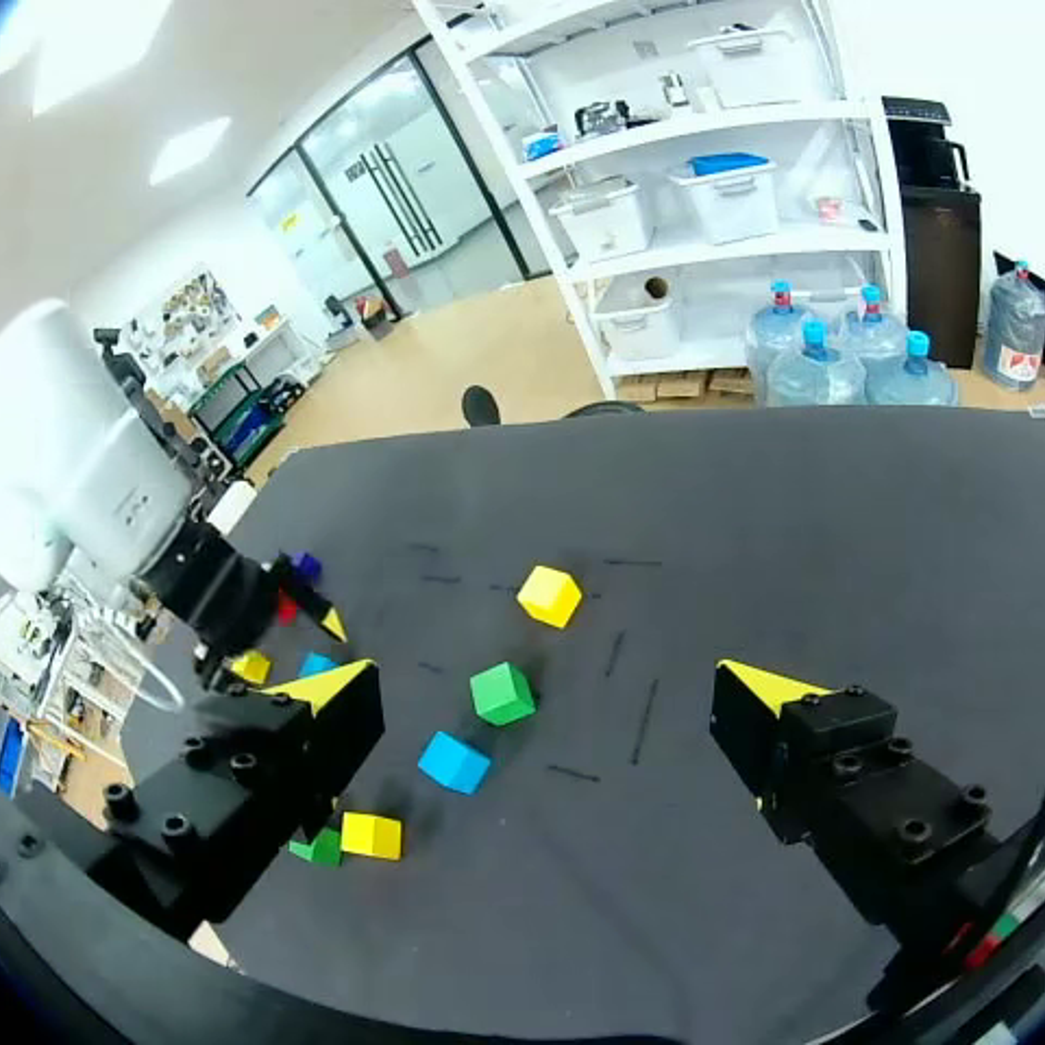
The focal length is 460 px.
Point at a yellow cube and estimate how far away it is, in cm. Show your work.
Position in the image: (551, 597)
Edge pixels: (526, 584), (576, 609)
Size in pixels = √((576 − 526)² + (609 − 584)²) = 56 px
Physical size ≈ 4.1 cm
Distance from the camera = focal length × physical size / size in pixels = 460 × 4.1 / 56 = 33.7 cm
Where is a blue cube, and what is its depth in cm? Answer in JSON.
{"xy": [458, 767], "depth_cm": 24.8}
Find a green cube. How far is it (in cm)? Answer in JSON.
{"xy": [501, 695], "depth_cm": 27.4}
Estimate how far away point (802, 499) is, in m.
0.320
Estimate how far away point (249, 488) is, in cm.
229.7
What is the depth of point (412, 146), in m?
2.578
